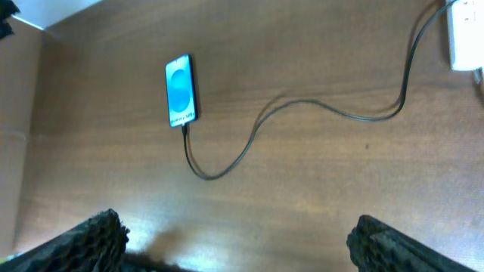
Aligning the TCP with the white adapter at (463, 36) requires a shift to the right.
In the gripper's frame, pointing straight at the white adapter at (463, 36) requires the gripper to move up.
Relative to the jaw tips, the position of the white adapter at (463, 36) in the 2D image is higher.
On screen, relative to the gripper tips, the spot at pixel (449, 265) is lower.
